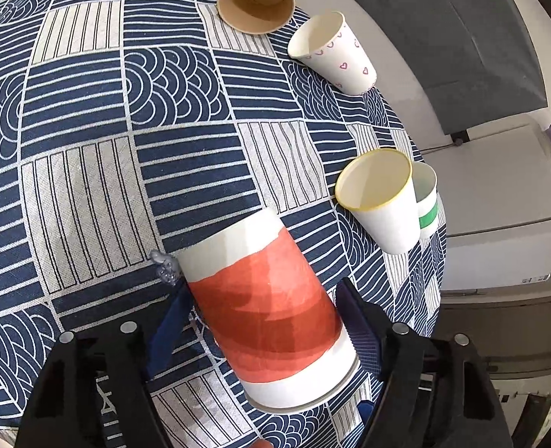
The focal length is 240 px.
Q1. Would you say the red cup at (268, 307) sits under 5 cm away from the camera? Answer yes or no.
A1. no

Q2. Pixel (261, 30) is how far from the camera?
A2. Looks like 17.0 cm.

Q3. Of pixel (416, 138) and pixel (410, 235), is the latter farther from the camera? Answer yes or no.
A3. no

Q4. How far does the camera sit from pixel (117, 138)?
A4. Its depth is about 10.5 cm.

